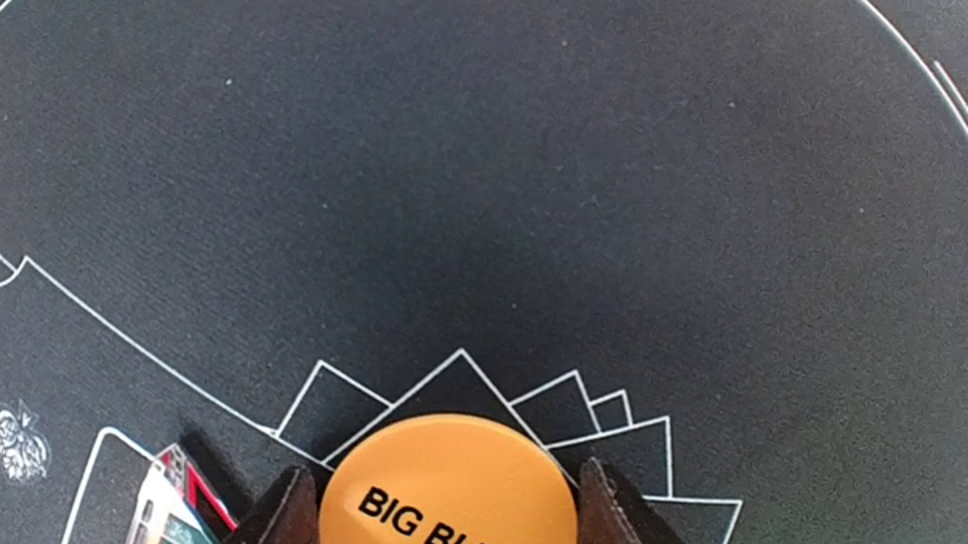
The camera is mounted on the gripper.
What is the distance between the camera and the orange BIG BLIND button at pixel (447, 508)?
Answer: roughly 9 cm
